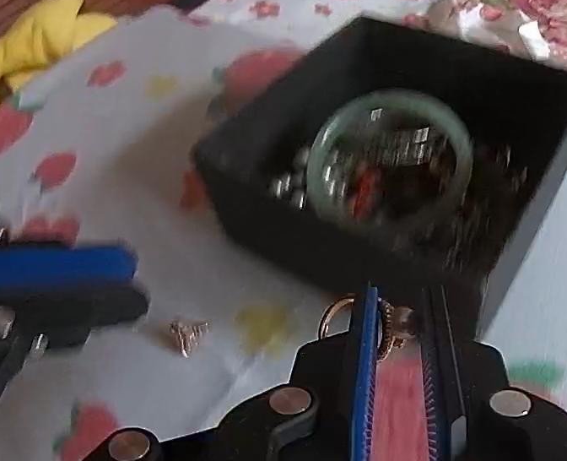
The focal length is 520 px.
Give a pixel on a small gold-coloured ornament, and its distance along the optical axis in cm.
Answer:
(187, 336), 21.7 cm

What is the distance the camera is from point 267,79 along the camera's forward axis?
33.0 cm

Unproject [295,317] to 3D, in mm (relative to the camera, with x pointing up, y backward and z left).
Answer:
(-36, -213, -4)

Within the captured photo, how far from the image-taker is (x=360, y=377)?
8.9cm

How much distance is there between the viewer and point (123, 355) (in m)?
0.22

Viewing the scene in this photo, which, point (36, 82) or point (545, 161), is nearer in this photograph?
point (545, 161)

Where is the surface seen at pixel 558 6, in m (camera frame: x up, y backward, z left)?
(0.434, -0.836, -0.522)

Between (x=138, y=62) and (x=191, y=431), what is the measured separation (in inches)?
11.37

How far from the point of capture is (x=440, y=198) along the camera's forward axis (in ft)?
0.66

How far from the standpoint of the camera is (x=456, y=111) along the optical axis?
9.58 inches

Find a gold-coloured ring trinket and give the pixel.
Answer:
[337,319]

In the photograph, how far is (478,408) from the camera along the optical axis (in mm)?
79

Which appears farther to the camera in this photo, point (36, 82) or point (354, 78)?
point (36, 82)

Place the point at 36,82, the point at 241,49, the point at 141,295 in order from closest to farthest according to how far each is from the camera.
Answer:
the point at 141,295, the point at 241,49, the point at 36,82

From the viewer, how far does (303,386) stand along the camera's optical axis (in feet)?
0.28

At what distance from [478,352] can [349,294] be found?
11.1cm

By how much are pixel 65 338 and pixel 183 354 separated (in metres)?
0.07

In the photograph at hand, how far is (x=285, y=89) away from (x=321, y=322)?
0.347ft

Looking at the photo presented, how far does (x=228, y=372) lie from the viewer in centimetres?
20.3
